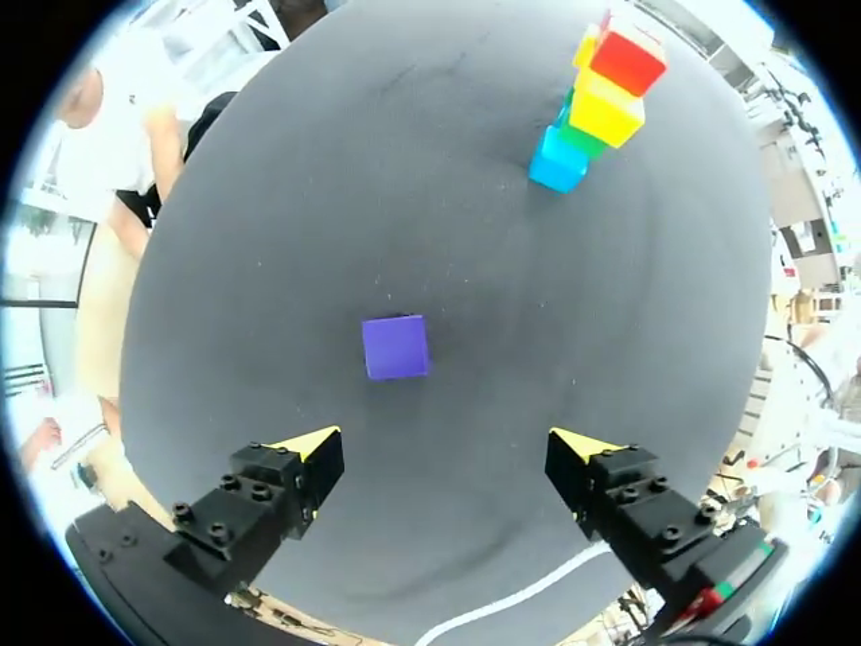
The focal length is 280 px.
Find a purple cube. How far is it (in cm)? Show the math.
Location: (396, 347)
Edges: (365, 350), (426, 344)
Span in the image = √((426 − 365)² + (350 − 344)²) = 61 px
True span ≈ 3.1 cm
Distance = focal length × true span / span in the image = 280 × 3.1 / 61 = 14.2 cm
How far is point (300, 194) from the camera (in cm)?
16.5
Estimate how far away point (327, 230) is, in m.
0.166
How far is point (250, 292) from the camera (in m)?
0.165
